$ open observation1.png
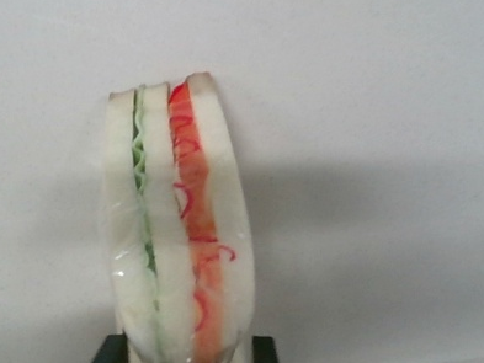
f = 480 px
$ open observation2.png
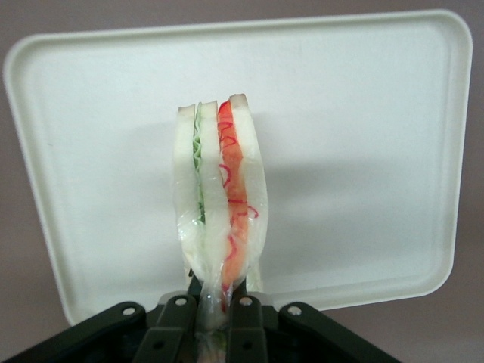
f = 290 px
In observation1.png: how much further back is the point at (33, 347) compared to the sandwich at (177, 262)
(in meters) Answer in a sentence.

The point at (33, 347) is farther by 0.081 meters.

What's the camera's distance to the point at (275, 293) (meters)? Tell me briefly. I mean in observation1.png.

About 0.237 meters.

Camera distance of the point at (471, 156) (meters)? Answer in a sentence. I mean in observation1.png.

The point at (471, 156) sits about 0.236 meters away.

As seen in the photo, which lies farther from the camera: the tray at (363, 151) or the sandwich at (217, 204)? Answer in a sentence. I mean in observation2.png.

The tray is further.

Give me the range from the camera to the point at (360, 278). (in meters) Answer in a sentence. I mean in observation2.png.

The depth is 0.300 meters.

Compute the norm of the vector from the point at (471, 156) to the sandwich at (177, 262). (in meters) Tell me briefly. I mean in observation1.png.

Straight line: 0.163 meters.

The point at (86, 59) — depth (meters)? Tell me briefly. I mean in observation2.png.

Looks like 0.232 meters.

